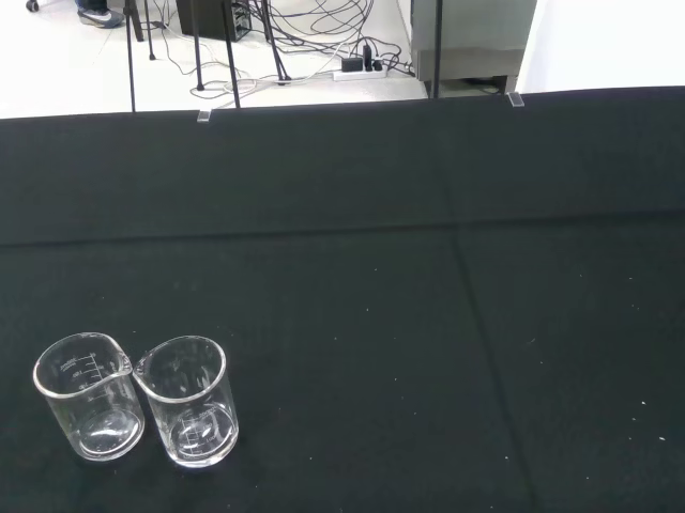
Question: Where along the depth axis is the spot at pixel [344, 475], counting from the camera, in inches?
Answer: 21.6 in

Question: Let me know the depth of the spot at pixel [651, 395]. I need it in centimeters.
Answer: 60.6 cm

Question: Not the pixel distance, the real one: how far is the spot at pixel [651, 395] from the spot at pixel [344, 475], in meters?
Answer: 0.292 m

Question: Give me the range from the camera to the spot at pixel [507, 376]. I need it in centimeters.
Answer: 62.5 cm

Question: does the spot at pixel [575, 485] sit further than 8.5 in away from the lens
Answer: Yes

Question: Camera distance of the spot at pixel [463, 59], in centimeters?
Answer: 233.6 cm

